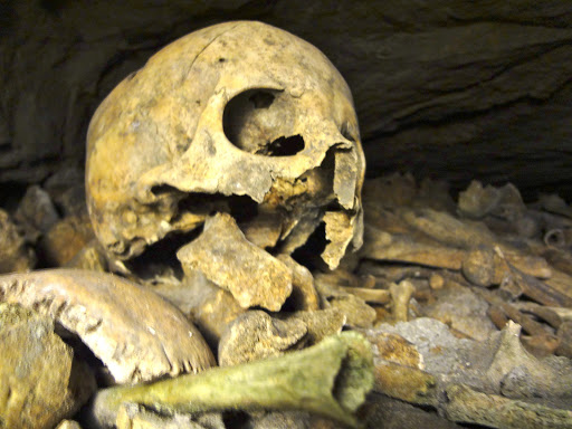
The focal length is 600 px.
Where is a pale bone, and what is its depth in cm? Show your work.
Location: (225, 142)
Edges: (86, 164), (356, 122)
Size in the image = sqrt((356 - 86)^2 + (164 - 122)^2) = 273 px
Actual size ≈ 17.2 cm
Distance from the camera = focal length * actual size / size in the image = 600 * 17.2 / 273 = 37.8 cm
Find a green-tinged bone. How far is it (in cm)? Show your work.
Location: (261, 383)
Edges: (92, 408), (371, 370)
Size in the image = sqrt((371 - 92)^2 + (408 - 370)^2) = 282 px
Actual size ≈ 12.1 cm
Distance from the camera = focal length * actual size / size in the image = 600 * 12.1 / 282 = 25.7 cm
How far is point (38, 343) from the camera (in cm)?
27.6
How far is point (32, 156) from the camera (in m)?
0.507
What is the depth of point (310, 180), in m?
0.387
